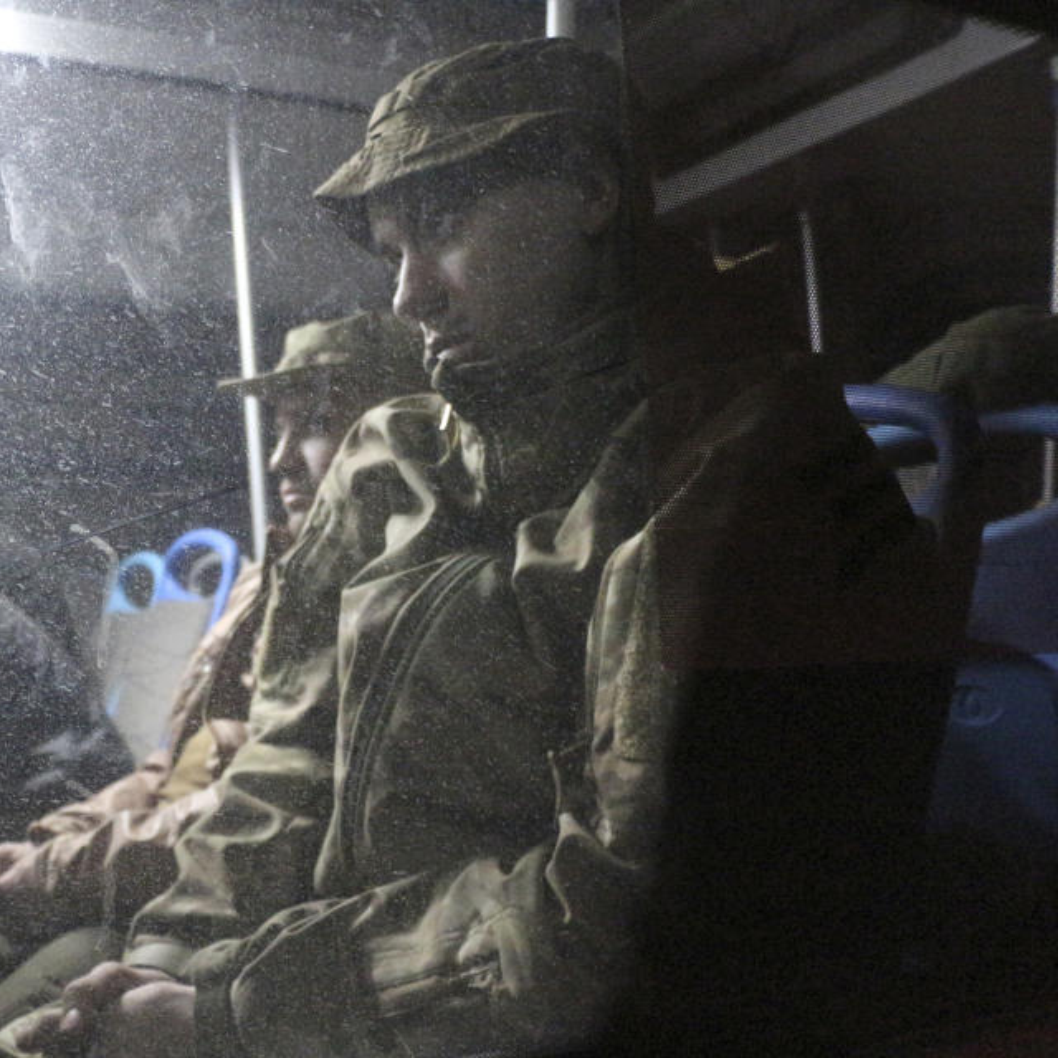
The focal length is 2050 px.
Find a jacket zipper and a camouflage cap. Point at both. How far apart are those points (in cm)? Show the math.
Jacket zipper: pixel (394, 676), depth ≈ 171.6 cm
Camouflage cap: pixel (476, 114), depth ≈ 176.7 cm
Offset in the image plane ≈ 48.7 cm
Depth offset = 176.7 − 171.6 = 5.1 cm
Total distance = √(offset in the image plane² + depth offset²) = √(48.7² + 5.1²) = 49.0 cm
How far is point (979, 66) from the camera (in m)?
2.14
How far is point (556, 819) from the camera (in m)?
1.75
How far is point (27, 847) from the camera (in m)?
1.62
